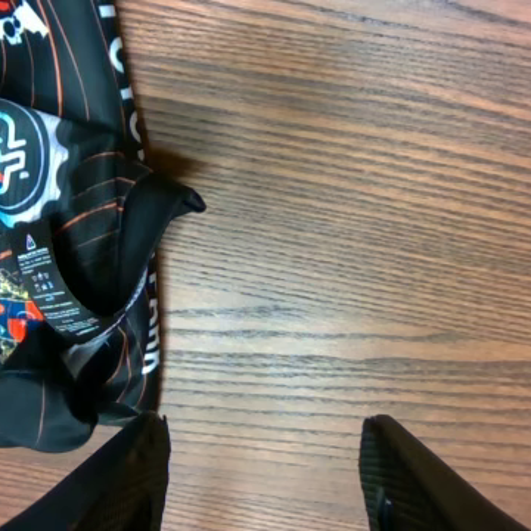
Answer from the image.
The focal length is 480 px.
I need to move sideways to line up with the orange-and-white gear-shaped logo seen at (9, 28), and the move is 0.083 m left.
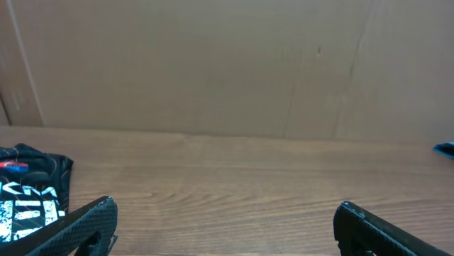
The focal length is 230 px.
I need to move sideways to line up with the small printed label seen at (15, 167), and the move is 0.305 m left.
